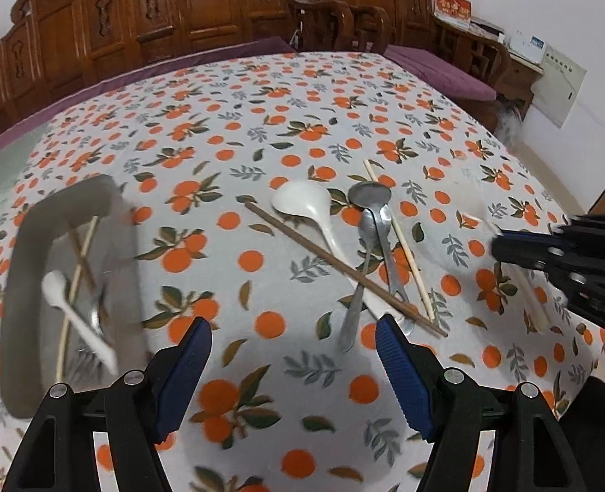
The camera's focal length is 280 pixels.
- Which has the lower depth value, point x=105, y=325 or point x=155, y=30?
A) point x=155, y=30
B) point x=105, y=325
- B) point x=105, y=325
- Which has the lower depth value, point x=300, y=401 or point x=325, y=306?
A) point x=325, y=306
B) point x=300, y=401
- B) point x=300, y=401
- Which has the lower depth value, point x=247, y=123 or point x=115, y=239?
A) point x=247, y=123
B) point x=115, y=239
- B) point x=115, y=239
